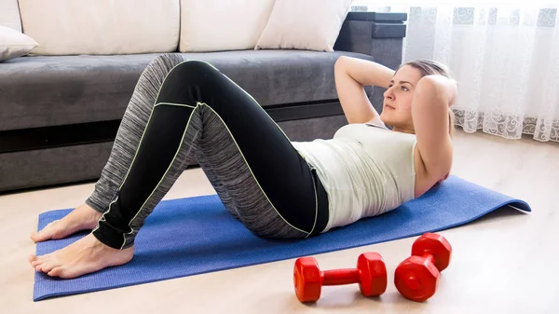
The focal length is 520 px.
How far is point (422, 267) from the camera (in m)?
1.29
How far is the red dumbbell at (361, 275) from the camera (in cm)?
127.4
